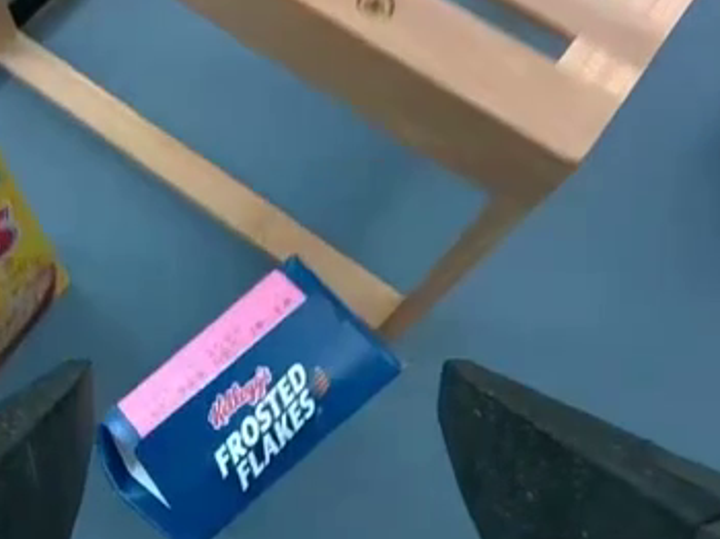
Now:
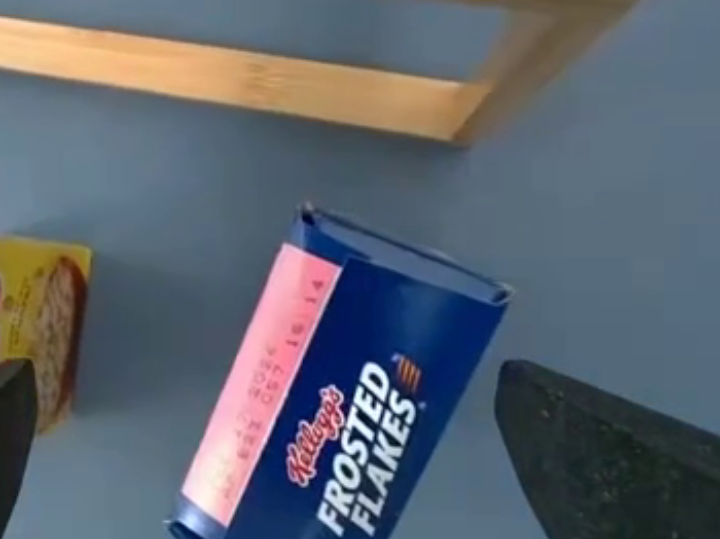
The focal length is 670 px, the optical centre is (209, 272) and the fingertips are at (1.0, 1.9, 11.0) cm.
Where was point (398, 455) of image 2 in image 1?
[288, 437]
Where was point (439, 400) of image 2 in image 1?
[332, 412]
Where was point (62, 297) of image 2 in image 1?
[34, 295]
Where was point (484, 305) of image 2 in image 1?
[388, 364]
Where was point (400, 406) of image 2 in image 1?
[305, 402]
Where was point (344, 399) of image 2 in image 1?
[271, 380]
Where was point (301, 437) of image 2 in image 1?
[229, 393]
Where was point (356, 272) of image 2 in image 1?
[316, 305]
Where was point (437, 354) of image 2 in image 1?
[345, 381]
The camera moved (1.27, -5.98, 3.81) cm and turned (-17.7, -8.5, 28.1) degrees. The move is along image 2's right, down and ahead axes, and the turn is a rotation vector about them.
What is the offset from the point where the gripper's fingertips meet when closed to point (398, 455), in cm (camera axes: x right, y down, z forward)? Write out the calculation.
Match in image 1: (288, 437)
Lens distortion: small
With the camera's turn undone = (288, 437) rotated by (17.7, 8.5, -28.1) degrees = (406, 155)
Shift in y = 155 − 455 = -300 px
Pixels from centre = 155 − 272 = -117 px
Depth = (focal length × move down − pixels from centre × move ahead) / shift = (670 × (-5.98) − (-117) × 3.81) / (-300) = (-4006.6 − (-445.77)) / (-300) = -3560.83 / (-300) = 11.9 cm
Right of the camera = (x − centre x) × depth / focal length = (398 − 209) × 11.9 / 670 = 3.4 cm
Down from the camera = (y − centre y) × depth / focal length = (455 − 272) × 11.9 / 670 = 3.3 cm
From the fingertips = (right, down, depth) − fingertips = (3.4, 3.3, 11.9) − (1.0, 1.9, 11.0) = (2.4, 1.4, 0.9) cm
If I closed now, would that point be between the fingertips? maybe
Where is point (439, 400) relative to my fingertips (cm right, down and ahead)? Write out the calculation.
Match in image 1: (332, 412)
Lens distortion: small
With the camera's turn undone = (332, 412) rotated by (17.7, 8.5, -28.1) degrees = (438, 110)
Shift in y = 110 − 400 = -290 px
Pixels from centre = 110 − 272 = -162 px
Depth = (focal length × move down − pixels from centre × move ahead) / shift = (670 × (-5.98) − (-162) × 3.81) / (-290) = (-4006.6 − (-617.22)) / (-290) = -3389.38 / (-290) = 11.7 cm
Right of the camera = (x − centre x) × depth / focal length = (439 − 209) × 11.7 / 670 = 4.0 cm
Down from the camera = (y − centre y) × depth / focal length = (400 − 272) × 11.7 / 670 = 2.2 cm
From the fingertips = (right, down, depth) − fingertips = (4.0, 2.2, 11.7) − (1.0, 1.9, 11.0) = (3.0, 0.3, 0.7) cm
If I closed now, would that point be between the fingertips? maybe
